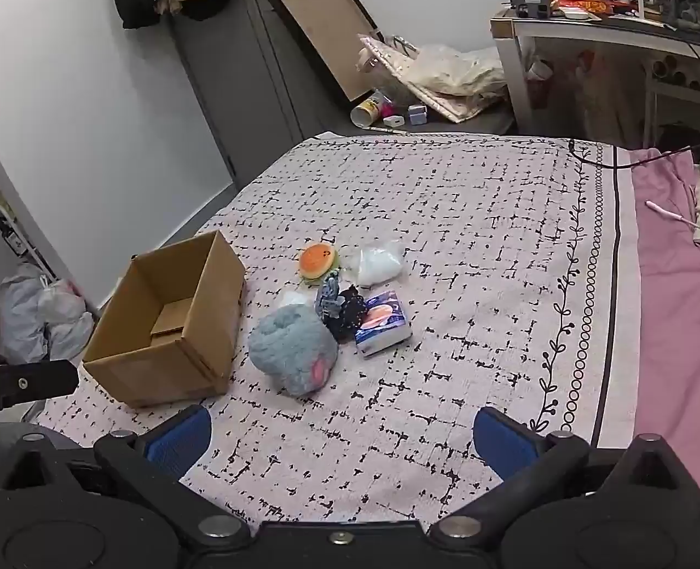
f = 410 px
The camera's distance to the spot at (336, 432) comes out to 35.3 centimeters.
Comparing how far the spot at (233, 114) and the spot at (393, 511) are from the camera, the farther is the spot at (233, 114).
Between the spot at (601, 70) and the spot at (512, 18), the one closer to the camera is the spot at (512, 18).
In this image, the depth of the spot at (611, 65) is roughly 74.2 centimeters.
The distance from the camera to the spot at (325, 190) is 71.5 centimeters.
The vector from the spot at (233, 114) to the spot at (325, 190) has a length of 122.3 centimeters.
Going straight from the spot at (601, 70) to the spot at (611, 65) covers 3.3 centimeters.
